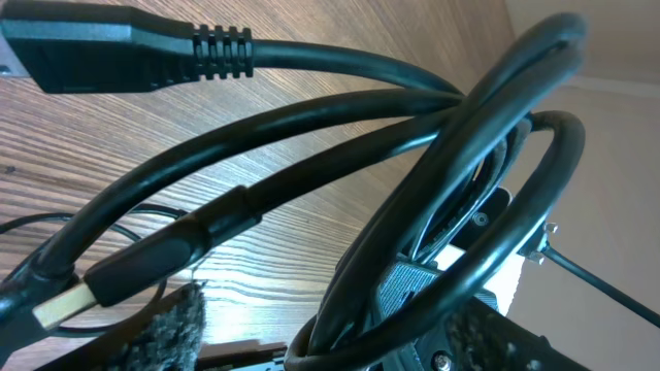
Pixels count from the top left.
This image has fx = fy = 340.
Is the spot at pixel [549, 196] out past 16 centimeters from the camera?
(1) No
(2) Yes
(1) No
Estimate how far from the lens the spot at pixel [134, 108] is.
(1) 27.7 centimeters
(2) 78.2 centimeters
(3) 16.5 centimeters
(4) 46.6 centimeters
(1) 27.7 centimeters
For the log: distance between the spot at pixel [394, 28] and the spot at pixel [549, 196]?
(1) 44.7 centimeters
(2) 92.9 centimeters
(1) 44.7 centimeters
what depth is the spot at pixel [495, 322] at
(1) 16.6 centimeters
(2) 7.3 centimeters
(3) 4.9 centimeters
(4) 11.0 centimeters
(2) 7.3 centimeters
Judging from the image, how far is the spot at pixel [126, 107] from the spot at pixel [134, 108]?
0.6 centimeters.
From the camera, how far is the spot at pixel [394, 28]?
(1) 78.8 centimeters
(2) 45.9 centimeters
(2) 45.9 centimeters
I want to know how far the spot at pixel [126, 107] is from the camera.
(1) 51.1 centimeters
(2) 27.3 centimeters
(3) 14.6 centimeters
(4) 95.9 centimeters
(2) 27.3 centimeters
For this image, determine the depth of the spot at pixel [153, 293].
(1) 73.1 centimeters
(2) 154.5 centimeters
(3) 34.6 centimeters
(3) 34.6 centimeters
